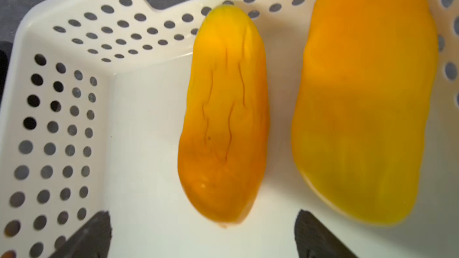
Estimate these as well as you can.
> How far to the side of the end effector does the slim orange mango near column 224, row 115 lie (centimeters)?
1.2 centimeters right to line up with the slim orange mango near column 224, row 115.
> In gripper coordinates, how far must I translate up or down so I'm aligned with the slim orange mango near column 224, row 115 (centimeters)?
For the arm to point straight at the slim orange mango near column 224, row 115, its up/down shift in the tool frame is 3.2 centimeters up.
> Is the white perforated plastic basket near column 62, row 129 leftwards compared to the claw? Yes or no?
Yes.
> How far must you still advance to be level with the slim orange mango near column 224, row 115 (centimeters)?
3.5 centimeters in the pointing direction.
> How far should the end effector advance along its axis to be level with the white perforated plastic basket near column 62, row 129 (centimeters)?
That'd be 7.4 centimeters.
